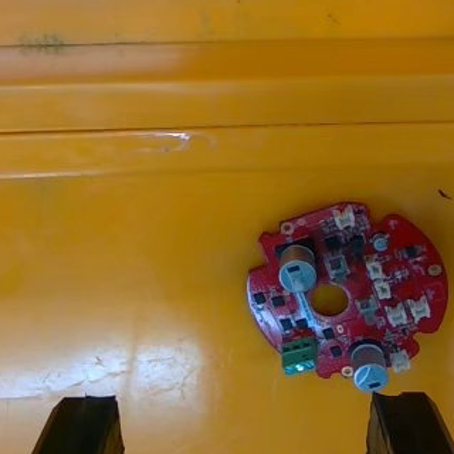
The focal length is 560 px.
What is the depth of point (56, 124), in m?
0.17
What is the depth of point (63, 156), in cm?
17.6
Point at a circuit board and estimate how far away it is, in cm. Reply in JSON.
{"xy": [389, 281], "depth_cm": 25.4}
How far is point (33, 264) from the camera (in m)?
0.26
